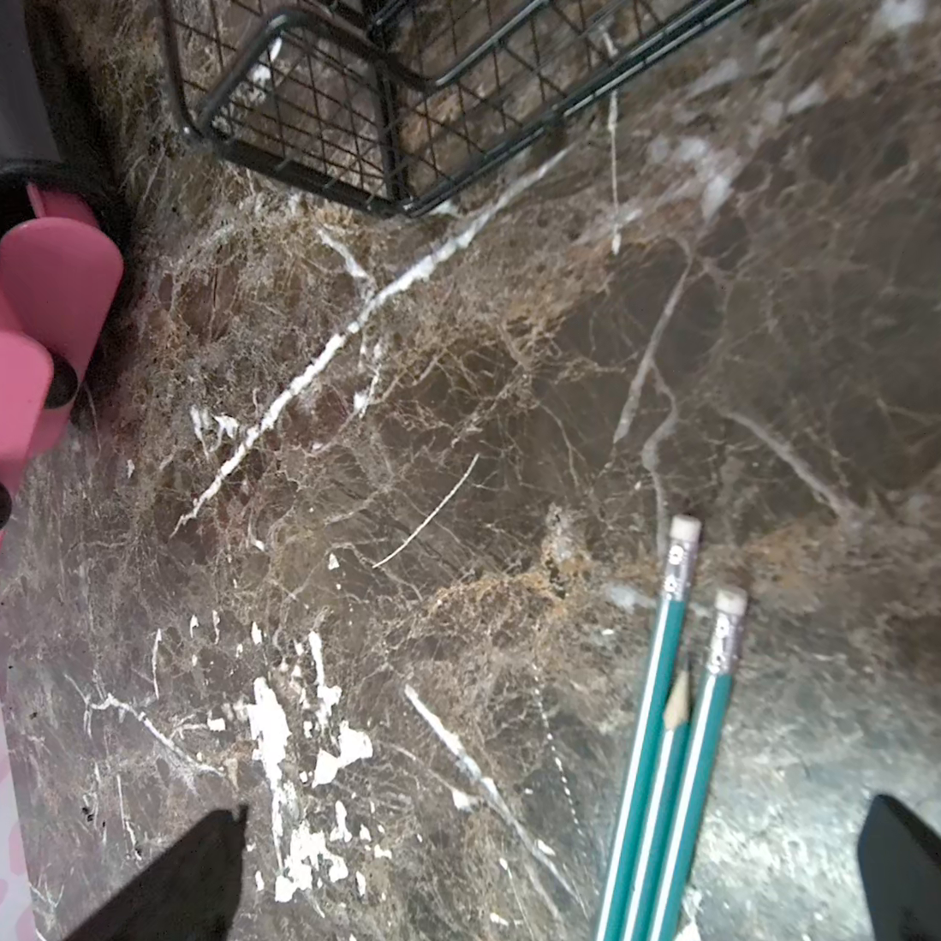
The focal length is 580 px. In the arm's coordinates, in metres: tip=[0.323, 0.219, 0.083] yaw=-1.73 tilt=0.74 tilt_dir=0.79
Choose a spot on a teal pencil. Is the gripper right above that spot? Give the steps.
Teal pencil: pixel (677, 711)
Going straight down, the gripper lands at: (694, 717)
Gap right in the picture ~ -0.004 m
Gap up in the picture ~ 0.001 m
Picture right, in the arm's axes = (cos(yaw), sin(yaw)) = (cos(-1.73), sin(-1.73)) = (-0.159, -0.987)
Picture up, in the arm's axes = (-sin(yaw), cos(yaw)) = (0.987, -0.159)
Move = gap right * picture right + gap up * picture up = -0.004 * (-0.159, -0.987) + 0.001 * (0.987, -0.159) = (0.002, 0.004) m
Goal = tip + move = (0.323, 0.219) + (0.002, 0.004) = (0.325, 0.223) m
Length of the move = sqrt(0.002**2 + 0.004**2) = 0.004 m
Lined up (within 0.02 m)? 0.004 < 0.02, so yes
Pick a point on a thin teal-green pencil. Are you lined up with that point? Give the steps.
Thin teal-green pencil: pixel (683, 529)
Going straight down, the gripper lands at: (694, 717)
Gap right in the picture ~ -0.003 m
Gap up in the picture ~ 0.045 m
Picture right, in the arm's axes = (cos(yaw), sin(yaw)) = (cos(-1.73), sin(-1.73)) = (-0.159, -0.987)
Picture up, in the arm's axes = (-sin(yaw), cos(yaw)) = (0.987, -0.159)
Move = gap right * picture right + gap up * picture up = -0.003 * (-0.159, -0.987) + 0.045 * (0.987, -0.159) = (0.045, -0.004) m
Goal = tip + move = (0.323, 0.219) + (0.045, -0.004) = (0.368, 0.215) m
Length of the move = sqrt(0.045**2 + (-0.004)**2) = 0.045 m
Lined up (within 0.02 m)? 0.045 >= 0.02, so no
